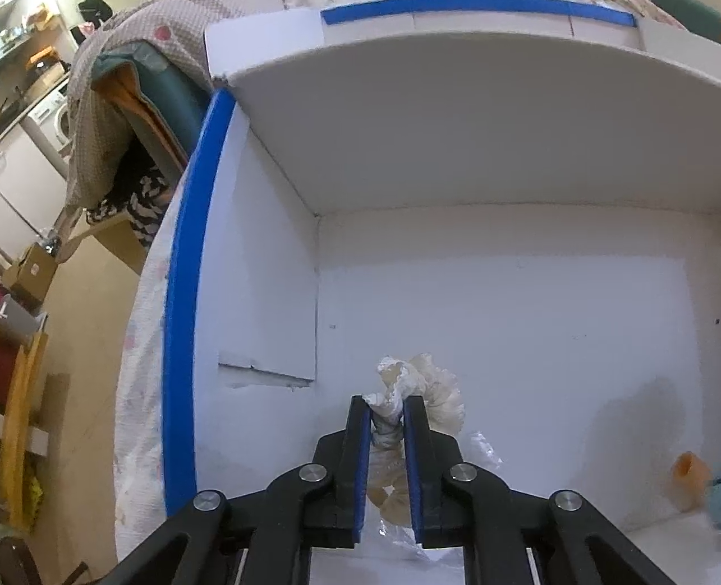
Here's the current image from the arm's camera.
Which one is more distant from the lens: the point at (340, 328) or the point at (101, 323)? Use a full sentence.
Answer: Depth comparison of the point at (340, 328) and the point at (101, 323): the farther is the point at (101, 323).
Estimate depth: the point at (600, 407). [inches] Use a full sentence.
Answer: Measured from the camera, the point at (600, 407) is 5.9 in away.
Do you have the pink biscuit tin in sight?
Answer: no
